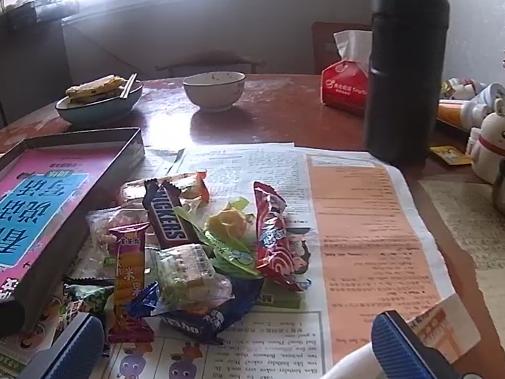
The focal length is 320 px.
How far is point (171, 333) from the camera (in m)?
0.208
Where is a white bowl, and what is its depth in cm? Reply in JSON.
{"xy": [212, 91], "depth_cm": 51.1}
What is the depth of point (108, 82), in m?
0.535
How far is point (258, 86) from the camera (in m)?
0.693
